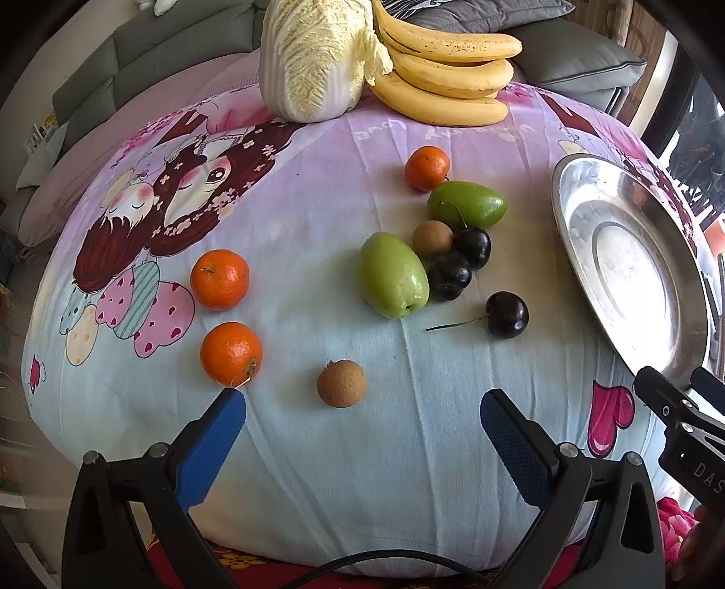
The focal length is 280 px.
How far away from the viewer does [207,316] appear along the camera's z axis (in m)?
0.169

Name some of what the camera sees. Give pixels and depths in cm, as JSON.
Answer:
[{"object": "small orange mandarin", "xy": [427, 168], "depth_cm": 17.3}, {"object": "small brown round longan", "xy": [432, 237], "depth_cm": 16.2}, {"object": "darker green oval fruit", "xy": [467, 204], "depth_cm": 15.9}, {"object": "pale green oval fruit", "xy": [393, 281], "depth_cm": 13.7}, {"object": "long stem", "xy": [470, 321], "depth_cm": 15.1}]

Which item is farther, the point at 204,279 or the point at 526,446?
the point at 204,279

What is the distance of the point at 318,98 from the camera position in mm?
204

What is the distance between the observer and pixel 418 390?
0.465 ft

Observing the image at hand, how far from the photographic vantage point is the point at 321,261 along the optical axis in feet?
0.578

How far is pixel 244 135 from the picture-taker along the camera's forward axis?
24.9cm

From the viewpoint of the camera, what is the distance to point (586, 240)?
169 mm

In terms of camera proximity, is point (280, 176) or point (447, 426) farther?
point (280, 176)

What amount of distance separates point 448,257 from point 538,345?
0.077 metres

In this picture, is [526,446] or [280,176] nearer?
[526,446]

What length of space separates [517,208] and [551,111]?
263mm

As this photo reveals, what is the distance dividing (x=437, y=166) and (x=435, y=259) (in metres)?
0.076

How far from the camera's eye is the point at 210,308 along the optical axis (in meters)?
0.158

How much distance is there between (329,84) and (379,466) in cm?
29.6

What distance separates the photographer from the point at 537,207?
0.181 metres

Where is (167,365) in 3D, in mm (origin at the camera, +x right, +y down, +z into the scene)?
(-135, 38, 157)

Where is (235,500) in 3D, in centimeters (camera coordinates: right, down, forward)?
(-7.4, 11.0, 12.3)
